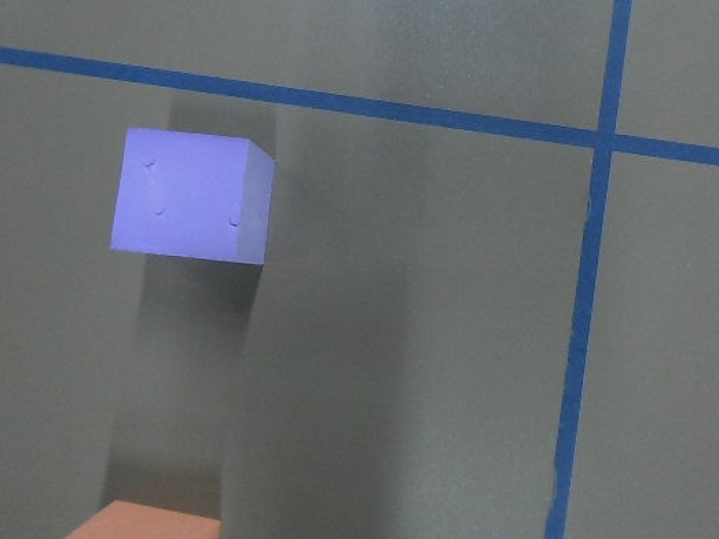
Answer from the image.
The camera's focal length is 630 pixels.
Q: How much is the width of the purple block?
A: About 3.0 in, judging by the image.
Q: From the camera, how far is the purple block?
A: I'd say 12.0 in.
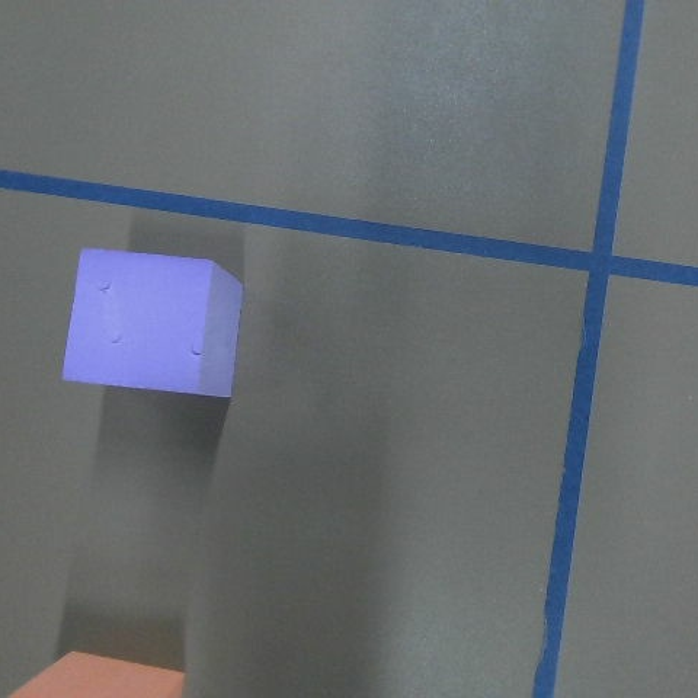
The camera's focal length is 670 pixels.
Q: From the camera, how far is the purple block?
A: I'd say 11.7 in.
